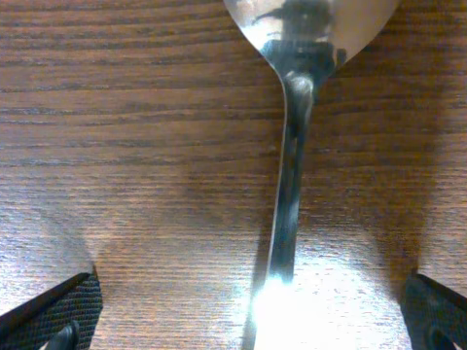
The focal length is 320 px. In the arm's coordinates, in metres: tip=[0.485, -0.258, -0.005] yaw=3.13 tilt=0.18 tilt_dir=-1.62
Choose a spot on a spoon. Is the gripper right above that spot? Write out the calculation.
Spoon: pixel (309, 34)
Spot straight below the gripper: (246, 286)
Gap right in the picture ≈ 0.013 m
Gap up in the picture ≈ 0.069 m
Picture right, in the arm's axes = (cos(yaw), sin(yaw)) = (cos(3.13), sin(3.13)) = (-1.000, 0.012)
Picture up, in the arm's axes = (-sin(yaw), cos(yaw)) = (-0.012, -1.000)
Move = gap right × picture right + gap up × picture up = 0.013 × (-1.000, 0.012) + 0.069 × (-0.012, -1.000) = (-0.014, -0.069) m
Goal = tip + move = (0.485, -0.258) + (-0.014, -0.069) = (0.471, -0.327) m
Length of the move = √((-0.014)² + (-0.069)²) = 0.070 m
Lined up (within 0.02 m)? 0.070 ≥ 0.02, so no
